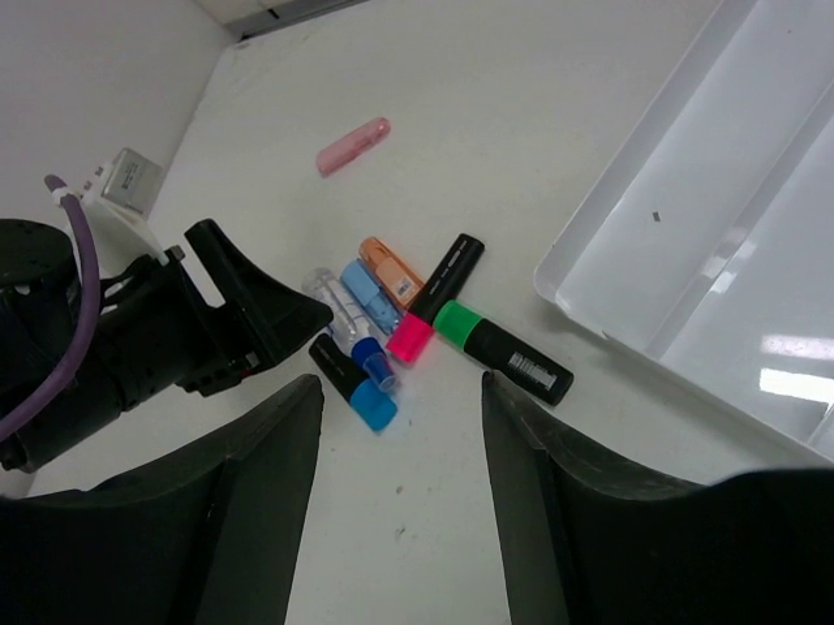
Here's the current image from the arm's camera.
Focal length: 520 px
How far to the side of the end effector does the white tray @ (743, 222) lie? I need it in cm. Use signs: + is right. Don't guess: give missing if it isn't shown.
19.0
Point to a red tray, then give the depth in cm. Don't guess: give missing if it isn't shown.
missing
